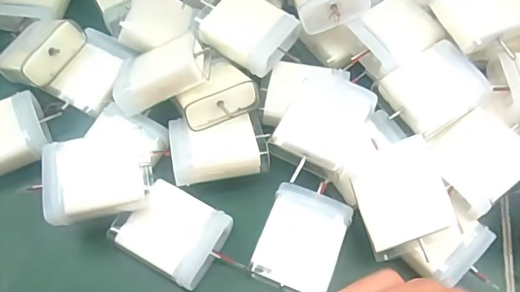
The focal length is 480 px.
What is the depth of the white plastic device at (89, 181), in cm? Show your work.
Endpoints: (41, 182), (145, 182)
True size ≈ 5.3 cm
Size in pixels = 145 - 41 = 104 px
Depth = focal length × true size / size in pixels = 480 × 5.3 / 104 = 24.5 cm
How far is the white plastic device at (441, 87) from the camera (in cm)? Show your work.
Endpoints: (402, 118), (479, 69)
True size ≈ 5.1 cm
Size in pixels = √((479 - 402)² + (118 - 69)²) = 91 px
Depth = focal length × true size / size in pixels = 480 × 5.1 / 91 = 26.9 cm
